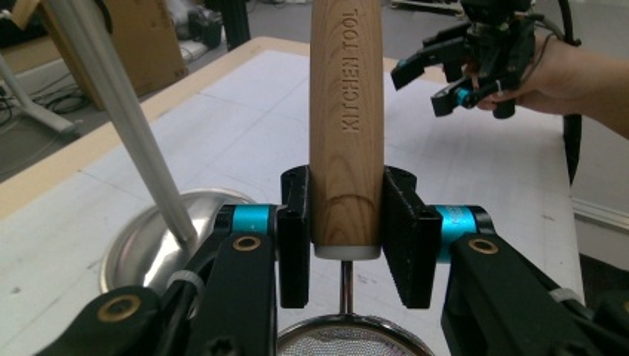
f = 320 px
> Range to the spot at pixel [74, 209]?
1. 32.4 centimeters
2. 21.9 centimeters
1
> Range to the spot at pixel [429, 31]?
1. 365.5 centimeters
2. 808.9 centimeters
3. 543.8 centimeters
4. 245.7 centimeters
4
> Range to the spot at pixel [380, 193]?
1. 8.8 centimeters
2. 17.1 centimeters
1
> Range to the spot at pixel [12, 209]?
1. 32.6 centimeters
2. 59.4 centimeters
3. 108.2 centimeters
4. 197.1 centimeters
1
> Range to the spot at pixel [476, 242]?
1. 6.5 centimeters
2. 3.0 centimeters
1
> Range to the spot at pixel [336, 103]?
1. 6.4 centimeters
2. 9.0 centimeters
2
